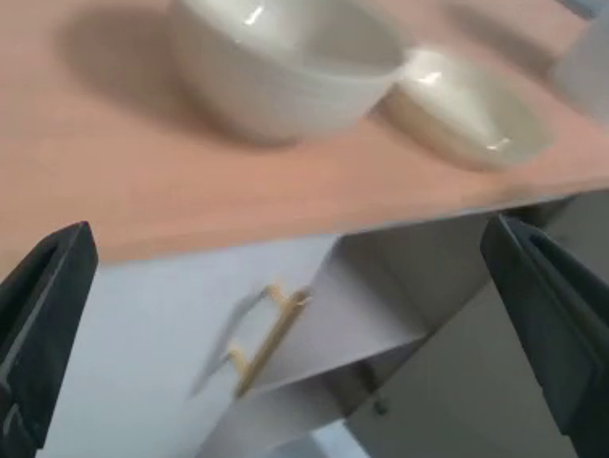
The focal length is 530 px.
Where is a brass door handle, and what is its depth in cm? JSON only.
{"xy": [292, 302], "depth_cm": 37.7}
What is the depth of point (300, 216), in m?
0.279
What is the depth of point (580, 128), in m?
0.561
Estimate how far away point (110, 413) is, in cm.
41.8
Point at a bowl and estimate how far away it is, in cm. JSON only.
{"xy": [263, 20], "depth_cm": 35.8}
